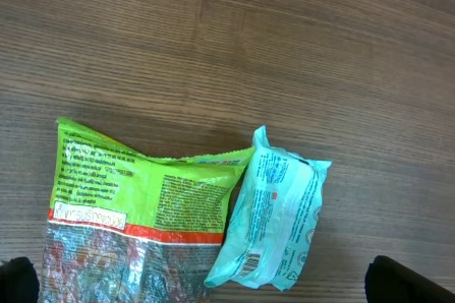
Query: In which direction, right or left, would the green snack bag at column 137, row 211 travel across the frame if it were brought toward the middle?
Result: right
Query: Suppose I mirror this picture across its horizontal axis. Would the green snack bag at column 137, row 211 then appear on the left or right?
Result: left
